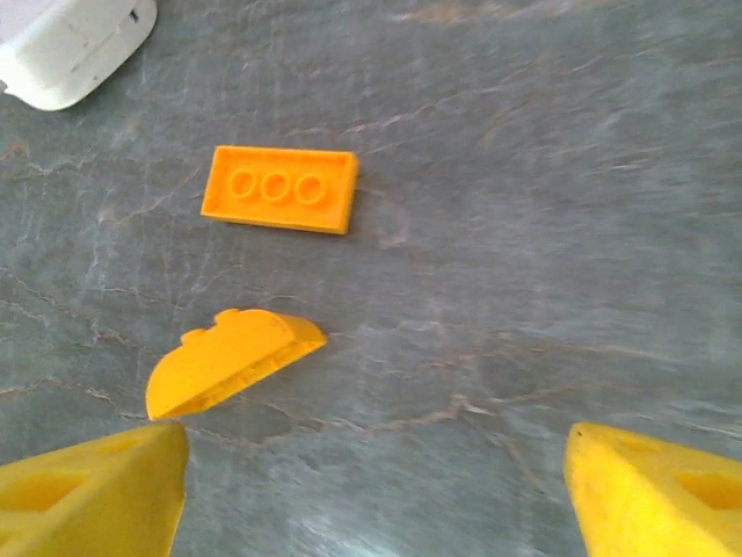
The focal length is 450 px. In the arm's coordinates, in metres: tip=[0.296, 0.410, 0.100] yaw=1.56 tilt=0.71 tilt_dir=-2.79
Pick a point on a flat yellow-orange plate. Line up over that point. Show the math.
Flat yellow-orange plate: at (279, 188)
Spot straight below the gripper: (439, 410)
Offset right in the image ~ -0.063 m
Offset up in the image ~ 0.089 m
Image right, in the arm's axes = (cos(yaw), sin(yaw)) = (cos(1.56), sin(1.56)) = (0.011, 1.000)
Image up, in the arm's axes = (-sin(yaw), cos(yaw)) = (-1.000, 0.011)
Move = offset right * image right + offset up * image up = -0.063 * (0.011, 1.000) + 0.089 * (-1.000, 0.011) = (-0.090, -0.062) m
Target = tip + move = (0.296, 0.410) + (-0.090, -0.062) = (0.206, 0.348) m
Length of the move = sqrt((-0.090)**2 + (-0.062)**2) = 0.109 m
Lined up already (within 0.02 m)? 0.109 >= 0.02, so no
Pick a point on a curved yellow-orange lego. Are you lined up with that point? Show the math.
Curved yellow-orange lego: at (232, 362)
Spot straight below the gripper: (439, 410)
Offset right in the image ~ -0.067 m
Offset up in the image ~ 0.017 m
Image right, in the arm's axes = (cos(yaw), sin(yaw)) = (cos(1.56), sin(1.56)) = (0.011, 1.000)
Image up, in the arm's axes = (-sin(yaw), cos(yaw)) = (-1.000, 0.011)
Move = offset right * image right + offset up * image up = -0.067 * (0.011, 1.000) + 0.017 * (-1.000, 0.011) = (-0.018, -0.067) m
Target = tip + move = (0.296, 0.410) + (-0.018, -0.067) = (0.278, 0.343) m
Length of the move = sqrt((-0.018)**2 + (-0.067)**2) = 0.069 m
Lined up (within 0.02 m)? 0.069 >= 0.02, so no
